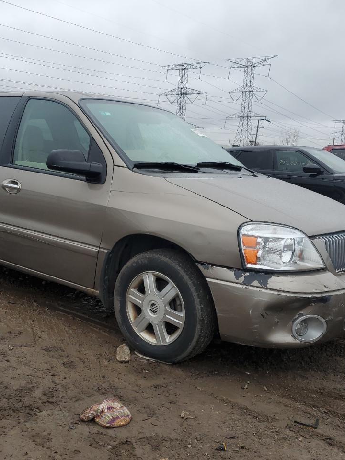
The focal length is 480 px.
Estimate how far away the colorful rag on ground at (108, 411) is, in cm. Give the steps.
Edge pixels: (84, 410), (129, 422)
Physical span ≈ 24.7 cm
Apparent span = sqrt((129 - 84)^2 + (422 - 410)^2) = 47 px
Depth = focal length * physical span / apparent span = 480 * 24.7 / 47 = 252.3 cm
